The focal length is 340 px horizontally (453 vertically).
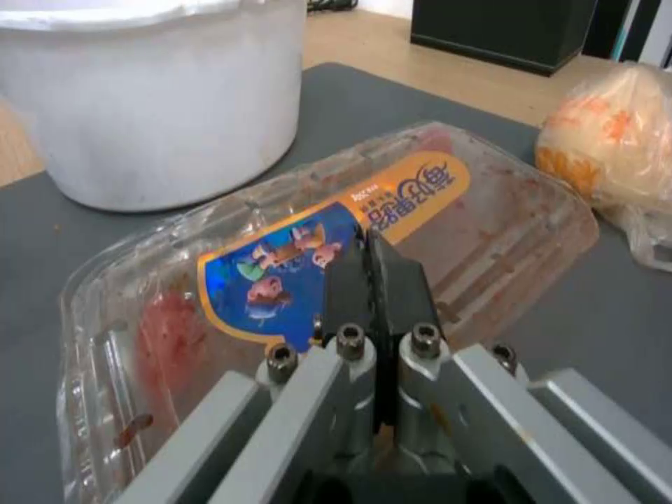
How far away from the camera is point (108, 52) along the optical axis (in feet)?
0.507

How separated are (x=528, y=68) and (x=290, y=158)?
0.323m

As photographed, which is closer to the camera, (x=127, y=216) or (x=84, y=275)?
(x=84, y=275)

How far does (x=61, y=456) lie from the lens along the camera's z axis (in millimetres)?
117

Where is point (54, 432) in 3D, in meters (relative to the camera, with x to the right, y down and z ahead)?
(-0.104, 0.051, 0.123)

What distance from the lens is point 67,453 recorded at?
11.7 cm

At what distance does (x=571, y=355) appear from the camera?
14.3cm

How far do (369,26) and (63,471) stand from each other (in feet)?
1.913

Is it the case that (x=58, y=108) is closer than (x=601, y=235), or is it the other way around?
(x=58, y=108)

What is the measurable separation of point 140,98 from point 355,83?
24.6 centimetres

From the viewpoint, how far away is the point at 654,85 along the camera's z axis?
195mm

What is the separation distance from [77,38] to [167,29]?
0.037 meters

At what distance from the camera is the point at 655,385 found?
0.134 m

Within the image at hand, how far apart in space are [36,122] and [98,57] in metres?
0.055

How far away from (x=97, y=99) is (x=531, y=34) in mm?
434

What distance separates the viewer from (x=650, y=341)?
14.8 cm

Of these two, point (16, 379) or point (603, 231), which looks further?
point (603, 231)

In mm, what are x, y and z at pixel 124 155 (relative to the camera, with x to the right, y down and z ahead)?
(-117, -38, 185)

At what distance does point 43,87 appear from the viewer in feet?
0.528

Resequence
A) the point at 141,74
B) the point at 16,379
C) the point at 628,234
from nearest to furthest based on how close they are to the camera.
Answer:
the point at 16,379, the point at 141,74, the point at 628,234

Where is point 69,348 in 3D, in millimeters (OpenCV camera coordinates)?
(-116, 32, 145)

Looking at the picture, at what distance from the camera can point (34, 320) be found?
156 mm

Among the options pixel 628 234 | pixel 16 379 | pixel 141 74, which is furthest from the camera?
pixel 628 234
